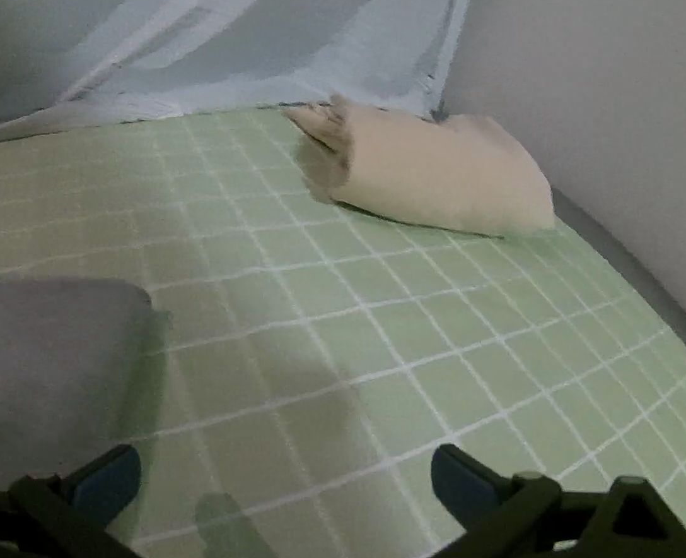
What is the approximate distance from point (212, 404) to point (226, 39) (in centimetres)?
39.8

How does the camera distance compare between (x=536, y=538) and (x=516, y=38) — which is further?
(x=516, y=38)

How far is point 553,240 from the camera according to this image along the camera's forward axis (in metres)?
0.394

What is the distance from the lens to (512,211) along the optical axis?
33.8 cm

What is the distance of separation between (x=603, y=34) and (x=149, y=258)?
49.5 cm

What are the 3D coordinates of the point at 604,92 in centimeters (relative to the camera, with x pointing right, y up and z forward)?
(28.2, 20.4, 42.0)

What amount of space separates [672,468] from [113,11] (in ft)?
1.913

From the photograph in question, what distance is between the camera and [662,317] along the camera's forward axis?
0.346 meters

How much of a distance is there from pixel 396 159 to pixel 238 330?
0.164 m

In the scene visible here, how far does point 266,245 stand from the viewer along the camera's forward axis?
0.295m

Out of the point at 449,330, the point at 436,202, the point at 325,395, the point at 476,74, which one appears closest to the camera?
the point at 325,395

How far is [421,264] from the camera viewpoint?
0.316m

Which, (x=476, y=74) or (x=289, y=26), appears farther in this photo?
(x=476, y=74)

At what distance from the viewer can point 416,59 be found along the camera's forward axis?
56.7 centimetres

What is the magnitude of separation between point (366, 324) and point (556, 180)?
1.185 ft

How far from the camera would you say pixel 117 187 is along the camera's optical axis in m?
0.322

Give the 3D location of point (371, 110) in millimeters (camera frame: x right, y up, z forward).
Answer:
(26, 139, 374)

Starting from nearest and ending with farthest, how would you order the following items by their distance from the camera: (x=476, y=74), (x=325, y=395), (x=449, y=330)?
1. (x=325, y=395)
2. (x=449, y=330)
3. (x=476, y=74)

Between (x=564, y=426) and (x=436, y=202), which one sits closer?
(x=564, y=426)

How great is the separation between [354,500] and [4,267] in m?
0.240

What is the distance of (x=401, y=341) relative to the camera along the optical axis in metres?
0.253

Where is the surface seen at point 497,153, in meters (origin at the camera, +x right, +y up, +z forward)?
(0.122, 0.099, 0.348)

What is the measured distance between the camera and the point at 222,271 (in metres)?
0.269
